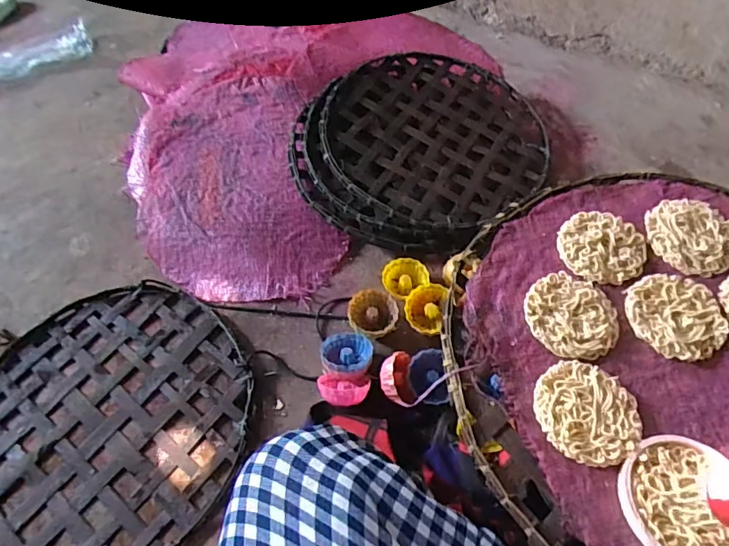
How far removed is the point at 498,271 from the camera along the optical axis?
17.67 inches

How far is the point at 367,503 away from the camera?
1.356 feet

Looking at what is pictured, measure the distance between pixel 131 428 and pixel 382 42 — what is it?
78.1cm

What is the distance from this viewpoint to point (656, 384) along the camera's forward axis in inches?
15.61

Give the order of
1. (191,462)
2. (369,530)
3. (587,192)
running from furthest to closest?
(191,462)
(587,192)
(369,530)

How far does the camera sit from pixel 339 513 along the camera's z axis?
15.65 inches

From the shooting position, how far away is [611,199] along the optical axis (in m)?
0.493

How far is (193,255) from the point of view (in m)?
0.709

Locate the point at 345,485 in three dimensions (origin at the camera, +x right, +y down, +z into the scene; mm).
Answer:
(-16, 177, 415)

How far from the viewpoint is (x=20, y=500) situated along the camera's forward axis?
1.839ft

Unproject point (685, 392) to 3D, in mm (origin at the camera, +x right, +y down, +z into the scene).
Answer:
(252, 94, 393)

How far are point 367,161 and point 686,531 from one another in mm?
579

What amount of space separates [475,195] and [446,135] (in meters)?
0.125

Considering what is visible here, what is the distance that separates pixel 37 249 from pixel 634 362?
79.0 cm

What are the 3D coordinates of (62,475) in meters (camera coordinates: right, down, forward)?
(-0.346, 0.232, 0.573)

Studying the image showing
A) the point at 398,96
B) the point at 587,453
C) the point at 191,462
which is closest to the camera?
the point at 587,453

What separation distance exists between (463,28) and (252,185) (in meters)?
0.589

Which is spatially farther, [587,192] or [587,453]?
[587,192]

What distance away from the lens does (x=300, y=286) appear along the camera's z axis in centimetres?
69.3

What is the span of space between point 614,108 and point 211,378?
809mm

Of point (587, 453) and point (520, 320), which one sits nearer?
point (587, 453)

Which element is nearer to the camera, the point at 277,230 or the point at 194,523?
the point at 194,523

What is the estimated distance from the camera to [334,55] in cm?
89.6
